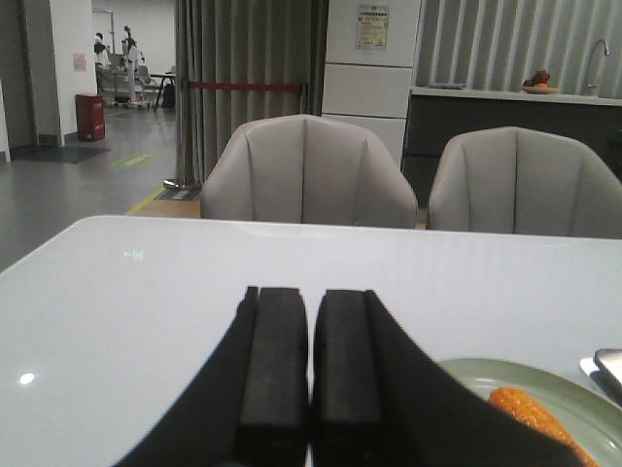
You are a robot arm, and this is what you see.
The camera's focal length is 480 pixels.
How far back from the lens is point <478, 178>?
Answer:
1164 mm.
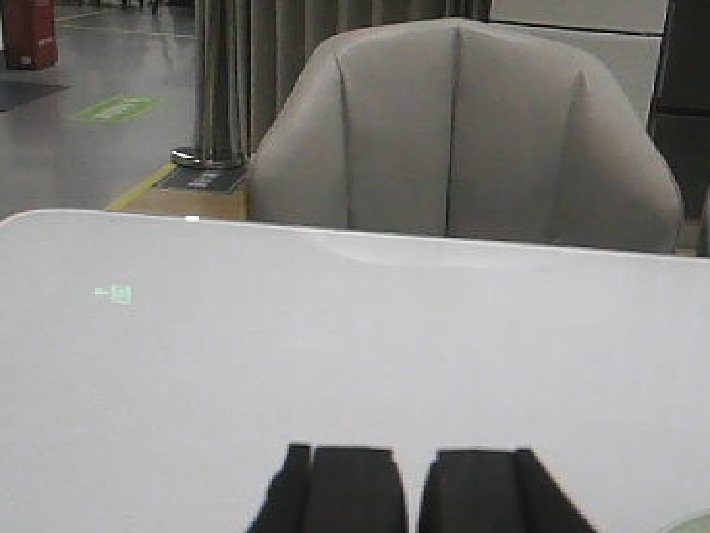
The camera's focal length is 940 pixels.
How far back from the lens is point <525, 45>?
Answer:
1136 mm.
